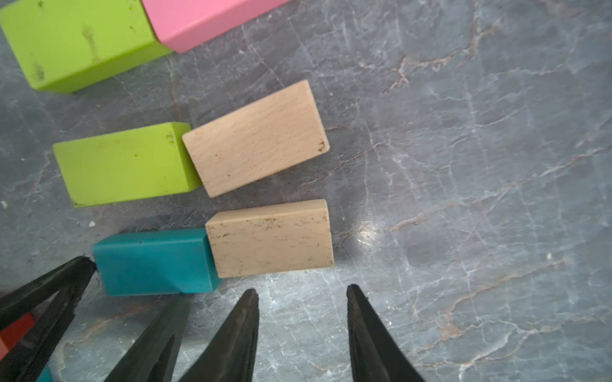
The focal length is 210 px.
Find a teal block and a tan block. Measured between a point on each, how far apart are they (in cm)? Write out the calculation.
Teal block: pixel (162, 261), depth ≈ 11.1 cm
Tan block: pixel (277, 237), depth ≈ 10.5 cm
Offset in the image plane ≈ 6.2 cm
Depth offset = 11.1 - 10.5 = 0.6 cm
Distance = √(offset in the image plane² + depth offset²) = √(6.2² + 0.6²) = 6.2 cm
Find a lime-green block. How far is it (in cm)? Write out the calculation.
Location: (130, 165)
Edge pixels: (63, 178), (188, 155)
Size in the image = √((188 - 63)² + (178 - 155)²) = 127 px
Physical size ≈ 6.2 cm
Depth = focal length × physical size / size in the image = 210 × 6.2 / 127 = 10.3 cm
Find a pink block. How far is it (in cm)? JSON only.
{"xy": [188, 23], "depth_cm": 8.4}
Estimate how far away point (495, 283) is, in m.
0.117
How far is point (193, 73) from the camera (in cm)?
10.1
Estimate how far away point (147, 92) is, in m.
0.104
